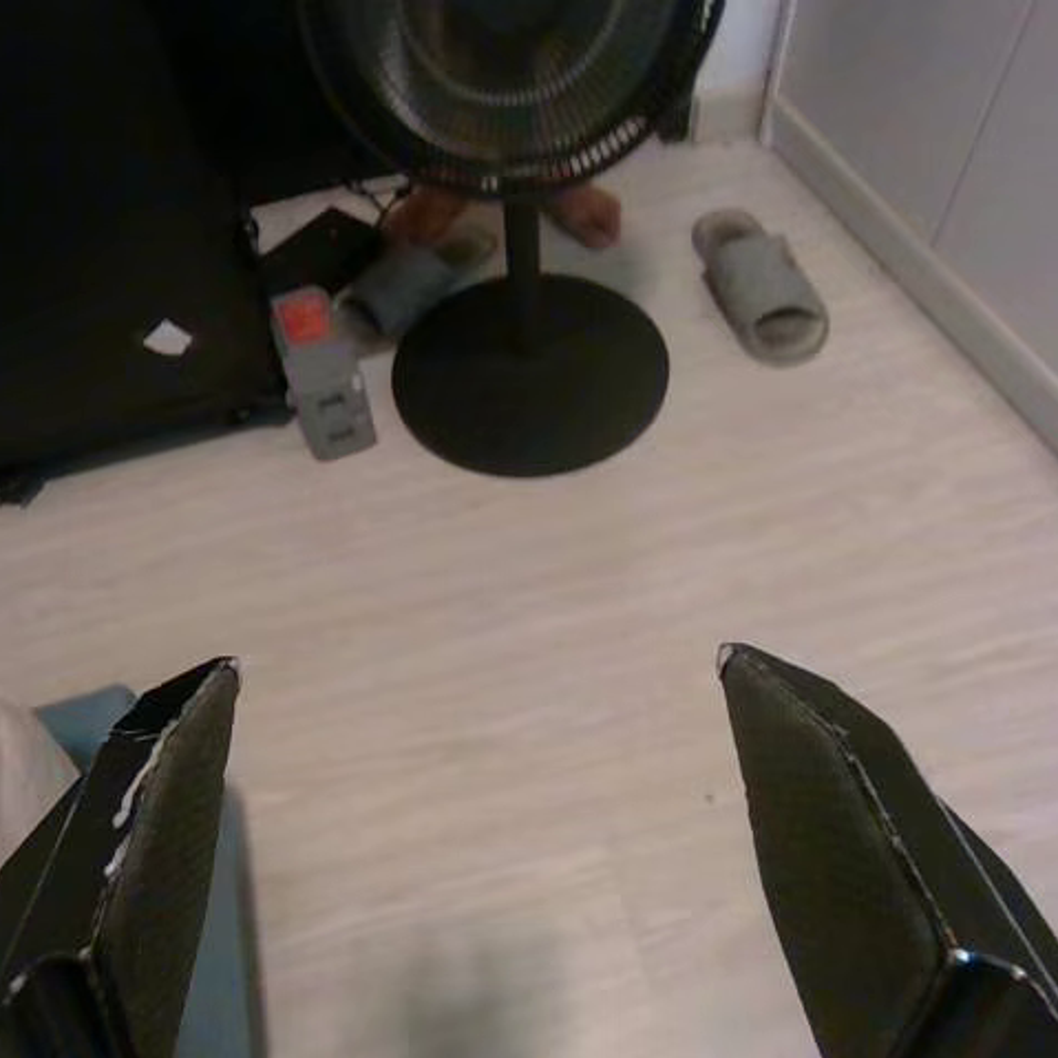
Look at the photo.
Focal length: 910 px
* **estimated width of the slipper at (778, 319):** 9.7 cm
* **the black floor fan compared to the slipper at (778, 319), nearer:** the black floor fan
